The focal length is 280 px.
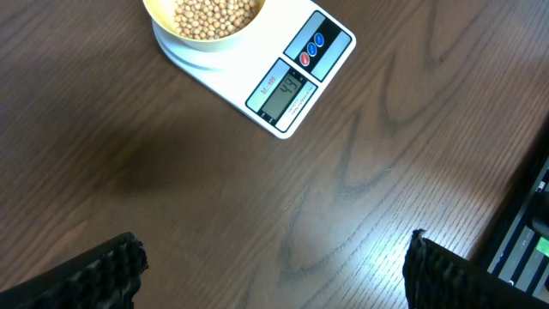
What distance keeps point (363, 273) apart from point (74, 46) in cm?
42.7

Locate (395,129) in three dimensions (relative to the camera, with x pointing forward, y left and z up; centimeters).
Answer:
(33.0, -14.1, 3.0)

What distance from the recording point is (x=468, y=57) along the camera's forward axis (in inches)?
13.57

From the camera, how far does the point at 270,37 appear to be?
31.3cm

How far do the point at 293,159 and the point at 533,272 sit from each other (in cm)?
28.3

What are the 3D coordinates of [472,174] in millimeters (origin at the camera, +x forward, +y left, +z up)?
(326, -231, -24)

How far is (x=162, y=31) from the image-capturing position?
0.941 ft

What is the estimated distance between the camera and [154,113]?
0.322 meters

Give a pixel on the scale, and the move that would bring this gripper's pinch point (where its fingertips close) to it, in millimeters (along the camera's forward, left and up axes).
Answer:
(299,77), offset (219, -27, 121)

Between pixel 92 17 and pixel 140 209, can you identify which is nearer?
pixel 140 209

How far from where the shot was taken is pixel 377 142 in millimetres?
327

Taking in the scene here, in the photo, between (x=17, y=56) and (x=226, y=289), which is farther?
(x=17, y=56)

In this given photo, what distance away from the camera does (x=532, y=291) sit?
29.3 centimetres

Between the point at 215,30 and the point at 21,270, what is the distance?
0.328 metres

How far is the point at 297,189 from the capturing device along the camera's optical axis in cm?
31.7

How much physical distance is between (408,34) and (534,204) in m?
0.242

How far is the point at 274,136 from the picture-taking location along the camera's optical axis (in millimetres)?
323
